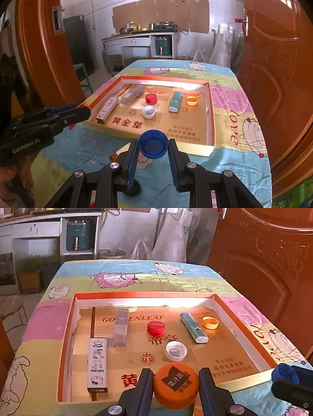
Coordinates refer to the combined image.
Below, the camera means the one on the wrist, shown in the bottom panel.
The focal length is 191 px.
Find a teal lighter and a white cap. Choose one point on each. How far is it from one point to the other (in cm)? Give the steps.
Teal lighter: pixel (193, 327), depth ≈ 32.6 cm
White cap: pixel (176, 350), depth ≈ 27.4 cm
Difference across the image ≈ 4.4 cm
Depth difference = 32.6 − 27.4 = 5.2 cm
Straight-line distance = √(difference across the image² + depth difference²) = √(4.4² + 5.2²) = 6.8 cm
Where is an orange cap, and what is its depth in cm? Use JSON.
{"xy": [177, 389], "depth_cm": 11.2}
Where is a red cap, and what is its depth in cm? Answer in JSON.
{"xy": [156, 328], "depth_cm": 30.4}
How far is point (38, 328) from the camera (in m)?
0.261
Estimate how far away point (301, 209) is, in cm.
50.1
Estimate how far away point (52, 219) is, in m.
1.143
